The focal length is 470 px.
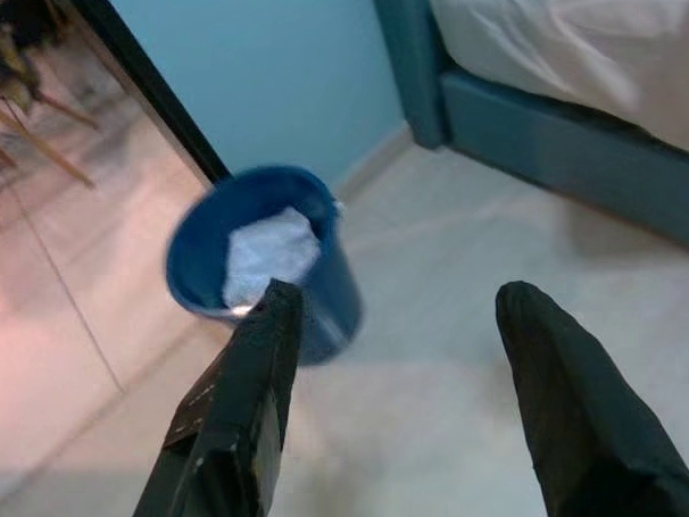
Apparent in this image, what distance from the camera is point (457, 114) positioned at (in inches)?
38.26

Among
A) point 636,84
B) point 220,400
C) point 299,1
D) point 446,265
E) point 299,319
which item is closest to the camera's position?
point 220,400

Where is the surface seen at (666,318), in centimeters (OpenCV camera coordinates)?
(54.8, 10.2, 78.0)

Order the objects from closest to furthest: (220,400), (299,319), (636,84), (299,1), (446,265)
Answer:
(220,400)
(299,319)
(636,84)
(299,1)
(446,265)

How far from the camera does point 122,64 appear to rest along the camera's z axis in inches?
28.52

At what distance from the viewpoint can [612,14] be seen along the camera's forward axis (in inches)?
23.48

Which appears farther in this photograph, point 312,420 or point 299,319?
point 312,420

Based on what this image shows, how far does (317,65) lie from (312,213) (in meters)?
0.289

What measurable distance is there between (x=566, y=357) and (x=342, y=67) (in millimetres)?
943

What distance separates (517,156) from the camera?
932 millimetres

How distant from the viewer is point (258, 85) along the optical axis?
83.9cm

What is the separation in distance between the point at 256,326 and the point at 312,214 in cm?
78.7

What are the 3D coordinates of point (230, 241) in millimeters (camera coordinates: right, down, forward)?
(-219, -32, 897)

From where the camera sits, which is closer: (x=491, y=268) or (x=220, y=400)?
(x=220, y=400)

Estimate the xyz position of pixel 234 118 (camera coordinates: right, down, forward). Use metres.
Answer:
(-0.198, -0.252, 0.841)

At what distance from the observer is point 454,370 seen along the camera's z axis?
0.821 meters

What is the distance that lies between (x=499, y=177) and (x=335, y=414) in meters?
0.609

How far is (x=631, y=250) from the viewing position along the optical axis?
2.771 feet

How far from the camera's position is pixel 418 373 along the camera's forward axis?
83.8 centimetres

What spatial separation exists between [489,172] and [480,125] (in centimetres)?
13.4

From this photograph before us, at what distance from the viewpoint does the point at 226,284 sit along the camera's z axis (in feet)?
2.902

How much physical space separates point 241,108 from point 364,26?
303 millimetres

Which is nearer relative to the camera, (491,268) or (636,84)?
(636,84)
